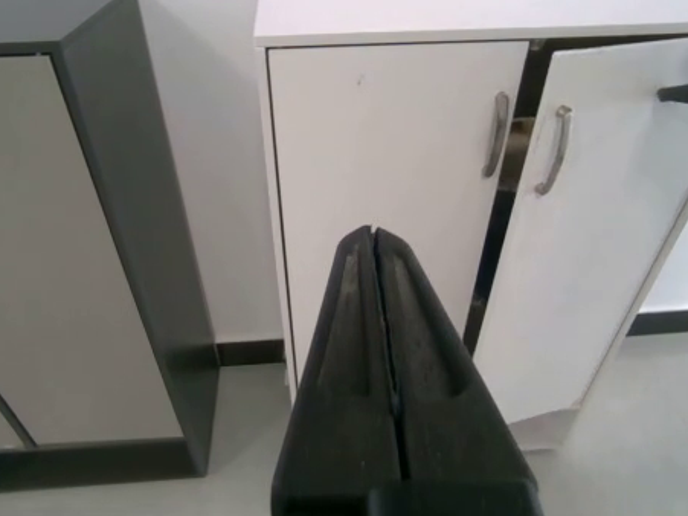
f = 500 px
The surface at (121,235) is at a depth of 562 millimeters.
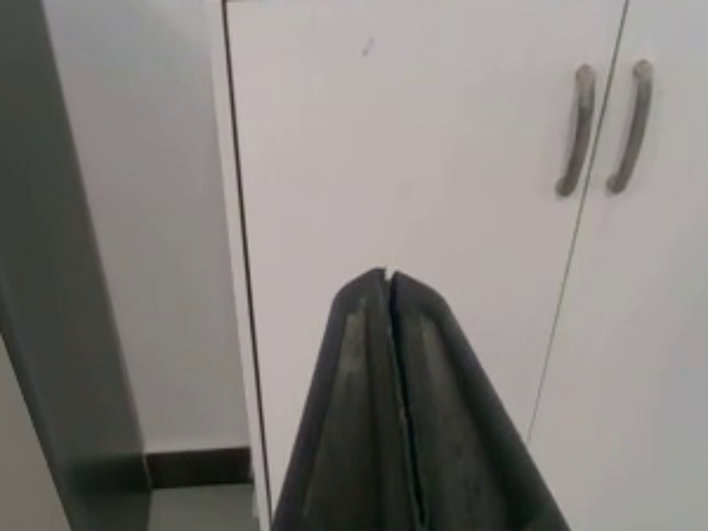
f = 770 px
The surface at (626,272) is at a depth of 593 millimeters.
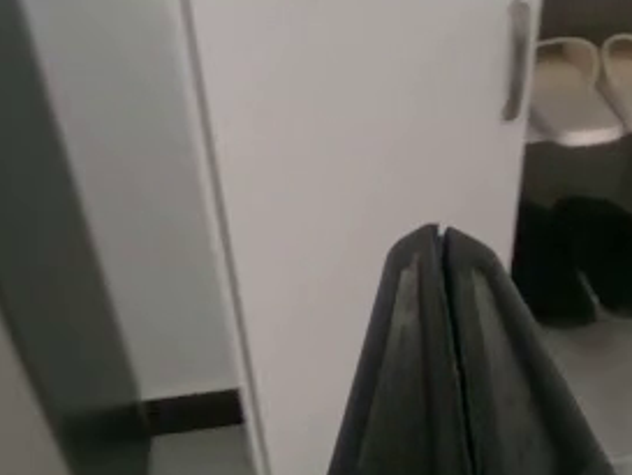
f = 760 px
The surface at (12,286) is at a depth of 653 millimeters.
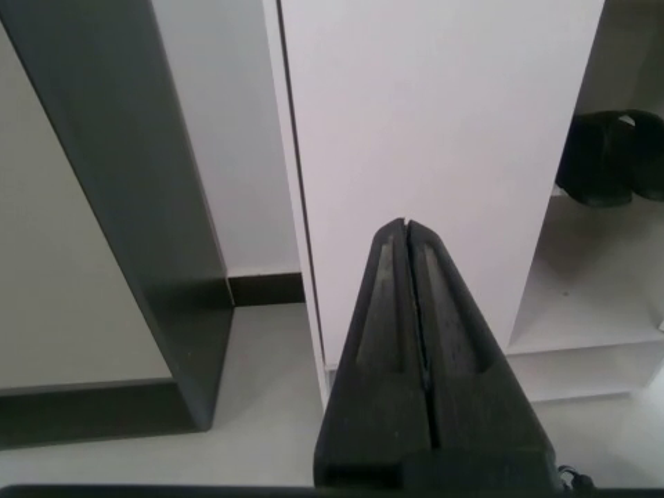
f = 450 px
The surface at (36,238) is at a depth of 443 millimeters.
